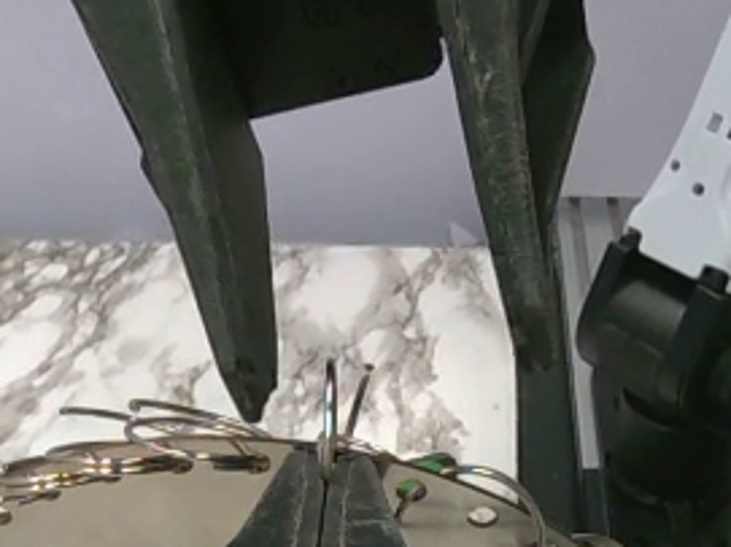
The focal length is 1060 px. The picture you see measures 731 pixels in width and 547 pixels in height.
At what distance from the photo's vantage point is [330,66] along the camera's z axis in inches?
7.86

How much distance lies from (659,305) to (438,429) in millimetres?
184

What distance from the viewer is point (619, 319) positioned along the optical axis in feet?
1.642

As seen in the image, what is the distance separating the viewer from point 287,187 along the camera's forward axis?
0.839m

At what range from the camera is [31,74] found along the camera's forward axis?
0.808 m

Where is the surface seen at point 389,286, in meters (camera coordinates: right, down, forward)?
(0.017, 0.010, 0.757)

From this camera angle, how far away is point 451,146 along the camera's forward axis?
808 mm

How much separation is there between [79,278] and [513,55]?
0.679 metres

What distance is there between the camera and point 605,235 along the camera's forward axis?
795 mm

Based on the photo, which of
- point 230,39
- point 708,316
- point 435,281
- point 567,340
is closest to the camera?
point 230,39

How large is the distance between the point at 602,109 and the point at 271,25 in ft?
2.070

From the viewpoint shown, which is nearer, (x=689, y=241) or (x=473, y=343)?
(x=689, y=241)

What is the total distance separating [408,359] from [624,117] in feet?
0.851

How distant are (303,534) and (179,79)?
0.069 meters

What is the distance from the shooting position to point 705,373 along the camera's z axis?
0.479 meters

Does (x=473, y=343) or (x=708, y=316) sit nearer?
(x=708, y=316)

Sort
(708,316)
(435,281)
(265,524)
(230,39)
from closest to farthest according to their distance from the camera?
(265,524) < (230,39) < (708,316) < (435,281)

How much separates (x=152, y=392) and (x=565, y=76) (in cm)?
51.8

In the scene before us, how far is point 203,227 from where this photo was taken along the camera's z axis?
14.6 cm

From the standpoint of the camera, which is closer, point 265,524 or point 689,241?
point 265,524

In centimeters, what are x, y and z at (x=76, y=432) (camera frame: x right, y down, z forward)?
(-17.5, 9.7, 63.7)

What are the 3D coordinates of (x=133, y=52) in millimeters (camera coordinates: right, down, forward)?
(-32, -30, 148)

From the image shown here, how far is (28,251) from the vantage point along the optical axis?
32.14 inches
